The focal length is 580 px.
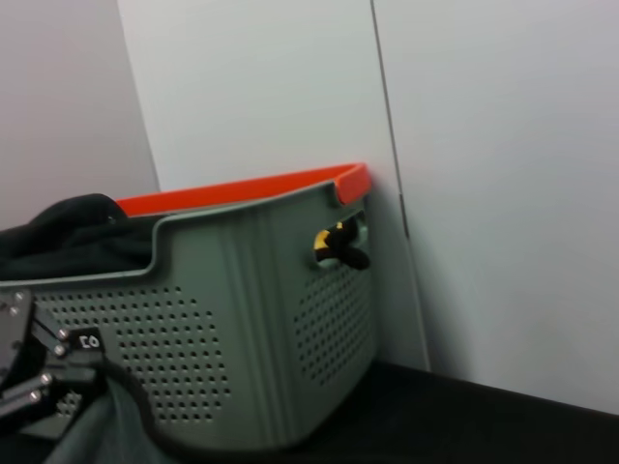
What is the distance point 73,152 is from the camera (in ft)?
2.408

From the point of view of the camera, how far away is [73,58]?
2.389 feet

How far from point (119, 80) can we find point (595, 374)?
2.125ft

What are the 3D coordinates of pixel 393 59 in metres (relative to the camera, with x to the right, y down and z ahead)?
(0.072, -0.164, 0.552)

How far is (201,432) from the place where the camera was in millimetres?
447

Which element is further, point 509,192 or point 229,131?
point 229,131

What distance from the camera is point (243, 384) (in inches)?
16.72

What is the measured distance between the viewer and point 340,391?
19.52 inches

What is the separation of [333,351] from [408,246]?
0.511ft

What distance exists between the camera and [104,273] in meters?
0.440

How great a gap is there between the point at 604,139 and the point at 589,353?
0.181m

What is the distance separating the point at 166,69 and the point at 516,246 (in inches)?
19.07

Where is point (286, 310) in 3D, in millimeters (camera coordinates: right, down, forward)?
(-21, 56, 426)

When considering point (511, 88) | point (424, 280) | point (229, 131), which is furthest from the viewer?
point (229, 131)

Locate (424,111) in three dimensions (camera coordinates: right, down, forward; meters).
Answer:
(0.100, -0.113, 0.543)

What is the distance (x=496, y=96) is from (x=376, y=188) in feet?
0.495

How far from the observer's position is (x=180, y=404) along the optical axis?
0.449 m

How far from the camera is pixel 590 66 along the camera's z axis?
0.445m

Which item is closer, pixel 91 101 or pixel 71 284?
pixel 71 284

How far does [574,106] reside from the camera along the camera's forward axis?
459mm

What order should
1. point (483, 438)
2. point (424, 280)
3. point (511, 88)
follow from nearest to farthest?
1. point (483, 438)
2. point (511, 88)
3. point (424, 280)

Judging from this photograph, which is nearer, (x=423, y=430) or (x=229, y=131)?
(x=423, y=430)

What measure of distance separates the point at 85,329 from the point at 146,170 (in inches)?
15.12
